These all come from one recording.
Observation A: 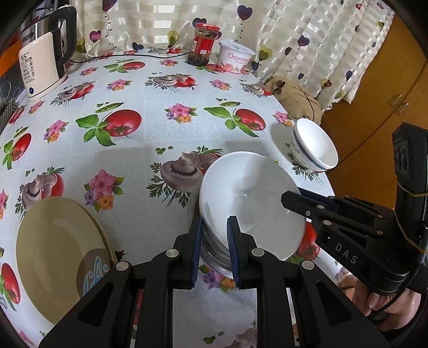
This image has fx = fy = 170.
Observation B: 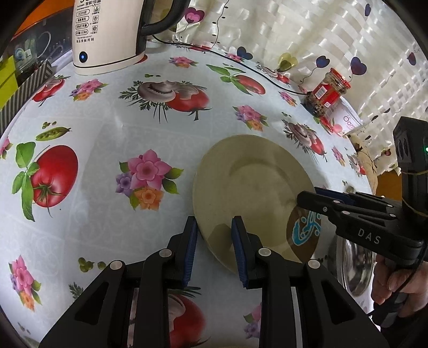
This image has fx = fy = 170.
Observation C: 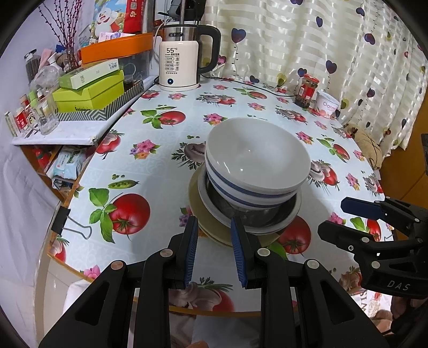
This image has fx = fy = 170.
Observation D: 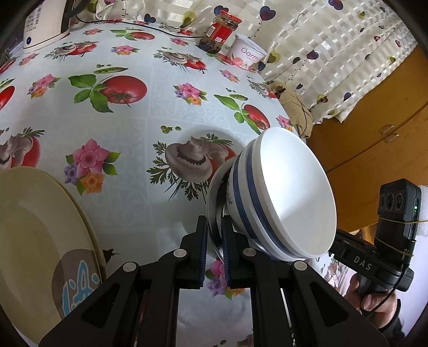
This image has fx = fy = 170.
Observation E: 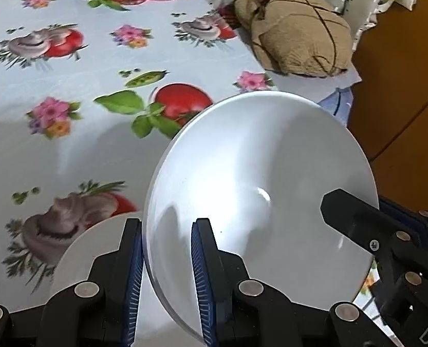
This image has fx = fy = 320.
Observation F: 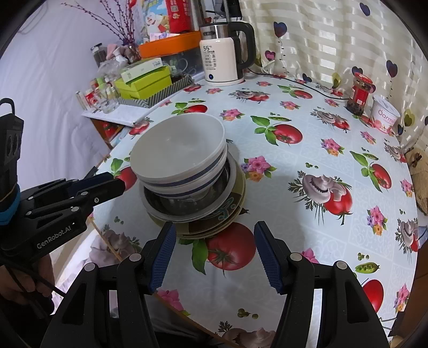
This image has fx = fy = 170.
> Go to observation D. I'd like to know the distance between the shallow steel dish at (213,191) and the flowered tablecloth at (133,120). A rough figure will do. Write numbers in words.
Five inches
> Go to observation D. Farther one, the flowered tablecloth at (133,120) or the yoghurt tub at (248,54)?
The yoghurt tub
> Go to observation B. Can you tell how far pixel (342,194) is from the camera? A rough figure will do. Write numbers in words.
Six inches
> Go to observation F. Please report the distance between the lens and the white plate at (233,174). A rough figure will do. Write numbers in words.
Eight inches
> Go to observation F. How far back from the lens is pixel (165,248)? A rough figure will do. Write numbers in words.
Four inches
